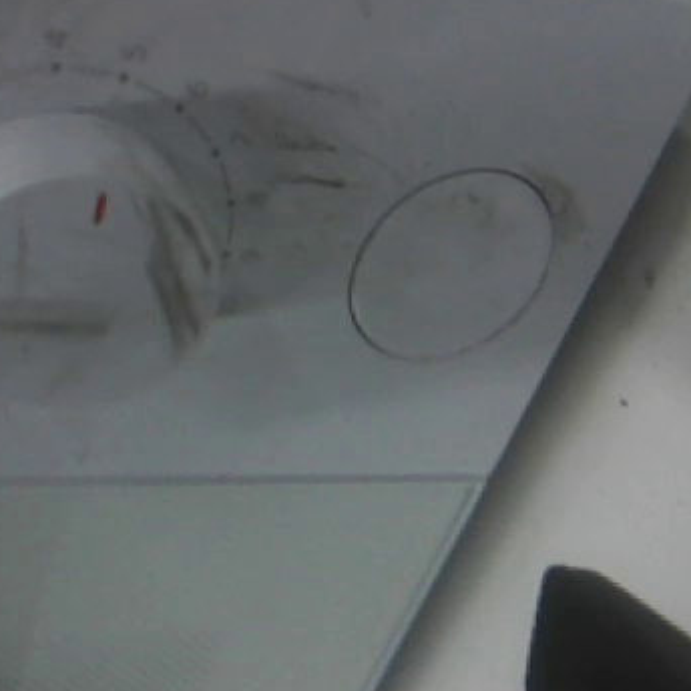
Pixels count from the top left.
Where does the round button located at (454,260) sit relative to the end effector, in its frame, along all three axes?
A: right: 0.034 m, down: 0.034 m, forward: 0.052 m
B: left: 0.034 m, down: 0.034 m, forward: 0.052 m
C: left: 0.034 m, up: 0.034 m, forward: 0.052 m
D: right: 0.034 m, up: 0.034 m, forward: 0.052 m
D: right: 0.034 m, up: 0.034 m, forward: 0.052 m
